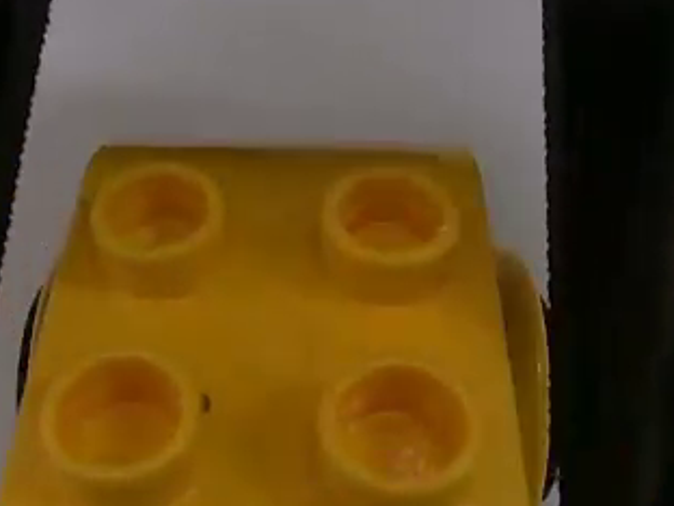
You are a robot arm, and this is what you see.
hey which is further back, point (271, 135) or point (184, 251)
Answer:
point (271, 135)
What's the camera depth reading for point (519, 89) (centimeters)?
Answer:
16.7 centimeters
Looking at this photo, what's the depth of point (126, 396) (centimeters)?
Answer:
6.0 centimeters
